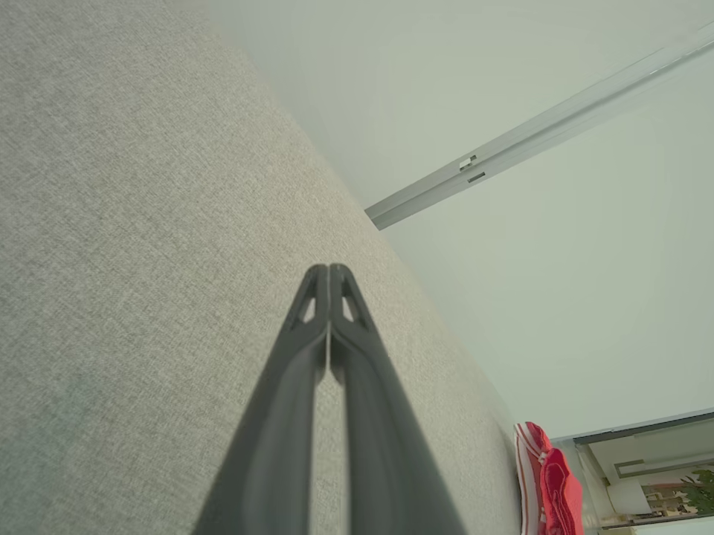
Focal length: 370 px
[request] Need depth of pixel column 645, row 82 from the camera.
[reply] approx. 55.5 centimetres
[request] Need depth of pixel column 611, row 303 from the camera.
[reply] approx. 83.9 centimetres
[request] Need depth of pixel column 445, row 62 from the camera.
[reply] approx. 57.4 centimetres
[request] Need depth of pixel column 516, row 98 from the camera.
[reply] approx. 59.9 centimetres
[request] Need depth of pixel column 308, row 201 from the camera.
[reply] approx. 32.8 centimetres
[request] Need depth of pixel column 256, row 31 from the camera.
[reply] approx. 57.4 centimetres
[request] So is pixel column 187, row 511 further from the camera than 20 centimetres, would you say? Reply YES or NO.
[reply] NO
